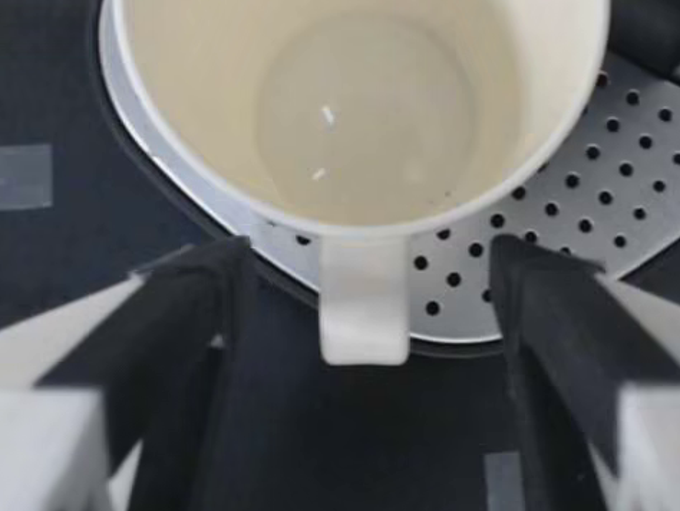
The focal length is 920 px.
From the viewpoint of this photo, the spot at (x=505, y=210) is 0.225 m away.
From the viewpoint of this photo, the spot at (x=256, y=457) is 0.254 m away.
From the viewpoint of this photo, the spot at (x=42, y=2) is 0.269 m away.
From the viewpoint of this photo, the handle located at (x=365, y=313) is 0.150 m away.
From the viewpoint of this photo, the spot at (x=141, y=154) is 0.232 m away.
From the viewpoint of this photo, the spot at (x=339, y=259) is 0.149 m away.
